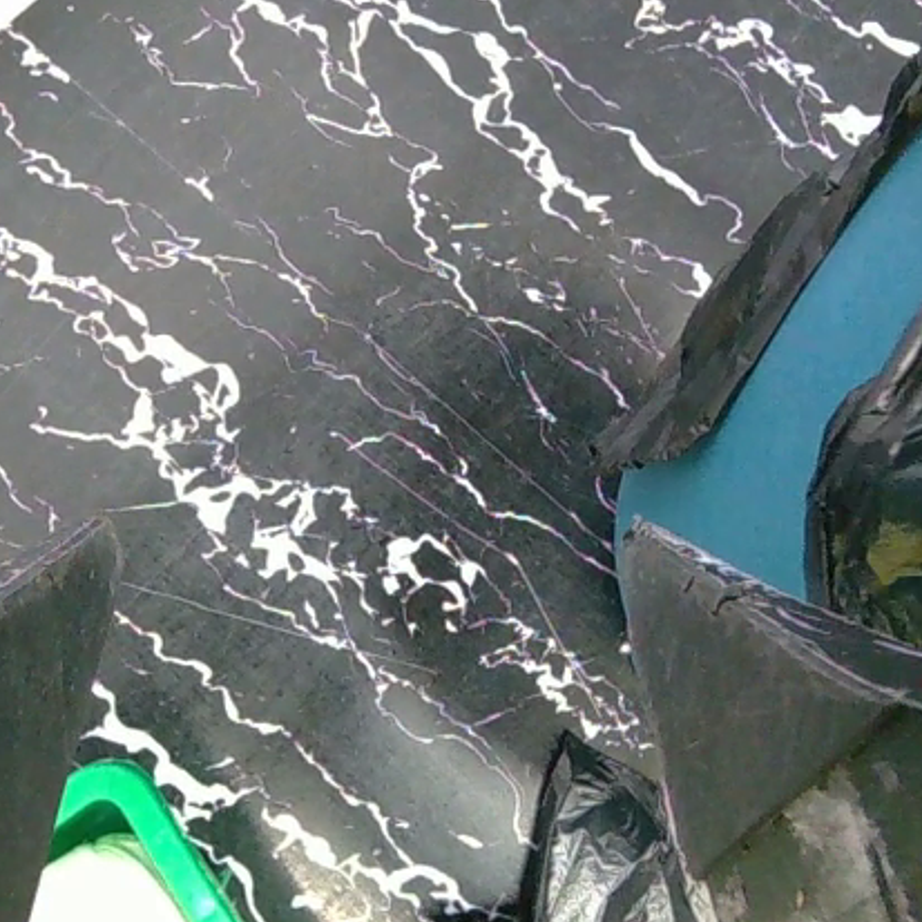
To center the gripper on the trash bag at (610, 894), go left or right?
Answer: right
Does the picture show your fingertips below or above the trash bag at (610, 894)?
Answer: above
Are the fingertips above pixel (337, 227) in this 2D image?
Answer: no
